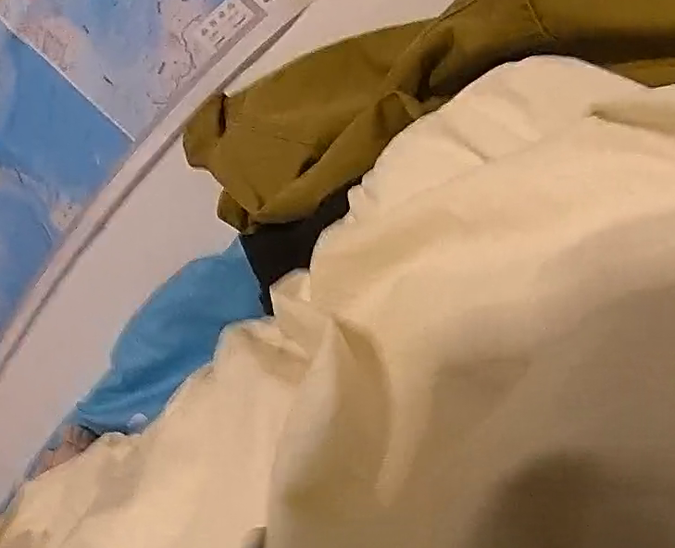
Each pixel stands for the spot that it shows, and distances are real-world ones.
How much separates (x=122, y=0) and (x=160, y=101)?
0.274ft

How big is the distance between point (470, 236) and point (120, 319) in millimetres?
412

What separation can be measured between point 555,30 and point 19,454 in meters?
0.674

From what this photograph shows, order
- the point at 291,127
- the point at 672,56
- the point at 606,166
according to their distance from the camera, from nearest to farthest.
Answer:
the point at 606,166
the point at 672,56
the point at 291,127

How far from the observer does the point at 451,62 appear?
0.234 meters

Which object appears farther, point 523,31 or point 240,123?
point 240,123

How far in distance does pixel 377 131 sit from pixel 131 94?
0.216 meters

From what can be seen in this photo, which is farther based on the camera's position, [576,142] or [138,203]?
[138,203]

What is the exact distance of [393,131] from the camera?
263mm

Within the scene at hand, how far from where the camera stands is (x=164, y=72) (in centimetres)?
37.6

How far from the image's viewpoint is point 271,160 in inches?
12.04

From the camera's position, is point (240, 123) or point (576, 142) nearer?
point (576, 142)

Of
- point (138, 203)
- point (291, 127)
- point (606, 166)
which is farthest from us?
point (138, 203)

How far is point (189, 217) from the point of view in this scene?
43.3cm

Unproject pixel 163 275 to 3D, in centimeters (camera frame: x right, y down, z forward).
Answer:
(-14.5, -0.3, 46.0)

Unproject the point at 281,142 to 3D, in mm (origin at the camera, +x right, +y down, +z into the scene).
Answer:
(-32, -74, 310)

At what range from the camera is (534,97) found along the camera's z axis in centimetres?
17.5

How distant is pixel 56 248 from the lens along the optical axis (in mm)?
449

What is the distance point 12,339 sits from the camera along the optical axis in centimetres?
49.8

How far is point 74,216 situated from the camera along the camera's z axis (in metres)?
0.433

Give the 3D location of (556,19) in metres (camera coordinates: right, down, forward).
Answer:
(0.076, -0.099, 0.186)

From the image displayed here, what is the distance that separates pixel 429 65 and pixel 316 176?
0.247 ft

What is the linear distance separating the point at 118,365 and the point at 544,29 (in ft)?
1.436
